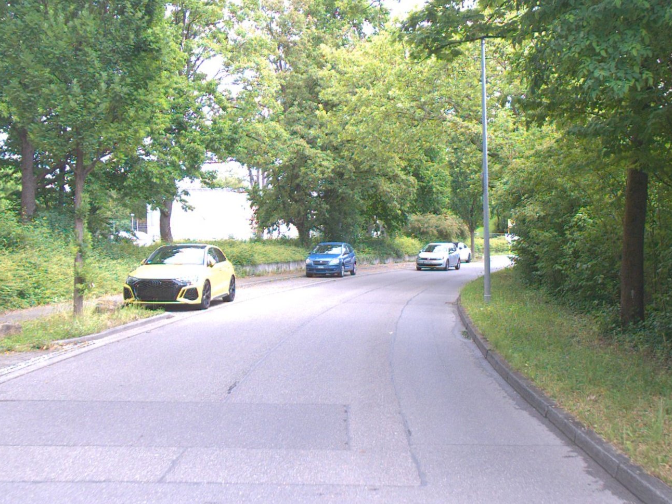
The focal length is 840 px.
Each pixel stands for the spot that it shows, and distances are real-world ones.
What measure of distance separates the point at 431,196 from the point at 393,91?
84.5 feet

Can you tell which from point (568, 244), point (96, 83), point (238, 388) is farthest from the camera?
point (568, 244)

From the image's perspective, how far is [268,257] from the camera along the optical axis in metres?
37.4

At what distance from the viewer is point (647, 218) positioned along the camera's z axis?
13193 millimetres

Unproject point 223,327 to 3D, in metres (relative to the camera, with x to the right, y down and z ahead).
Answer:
(-2.05, 1.32, 15.34)

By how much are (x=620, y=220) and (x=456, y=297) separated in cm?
991

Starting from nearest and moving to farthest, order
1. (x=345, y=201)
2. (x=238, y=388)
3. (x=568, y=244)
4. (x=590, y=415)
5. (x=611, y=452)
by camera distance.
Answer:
(x=611, y=452), (x=590, y=415), (x=238, y=388), (x=568, y=244), (x=345, y=201)

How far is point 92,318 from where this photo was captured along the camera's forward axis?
14756 mm

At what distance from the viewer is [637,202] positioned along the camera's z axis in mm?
12736

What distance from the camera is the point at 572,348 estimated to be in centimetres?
1053

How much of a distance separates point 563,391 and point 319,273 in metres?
28.7

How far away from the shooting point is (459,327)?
1636 cm

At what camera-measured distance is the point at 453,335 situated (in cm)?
1462

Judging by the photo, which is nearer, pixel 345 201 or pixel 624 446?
pixel 624 446

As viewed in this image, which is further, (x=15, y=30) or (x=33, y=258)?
(x=33, y=258)

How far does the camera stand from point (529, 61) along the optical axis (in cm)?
904

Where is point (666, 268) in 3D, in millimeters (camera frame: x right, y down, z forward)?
(4381, 212, 11142)

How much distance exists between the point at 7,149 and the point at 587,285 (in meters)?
25.0

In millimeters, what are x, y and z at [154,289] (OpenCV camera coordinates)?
(-3923, 782, 18124)

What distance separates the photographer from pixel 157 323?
15852 mm

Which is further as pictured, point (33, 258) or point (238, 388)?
point (33, 258)

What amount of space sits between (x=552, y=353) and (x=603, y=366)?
1.43 metres

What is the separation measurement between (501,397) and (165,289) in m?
10.8
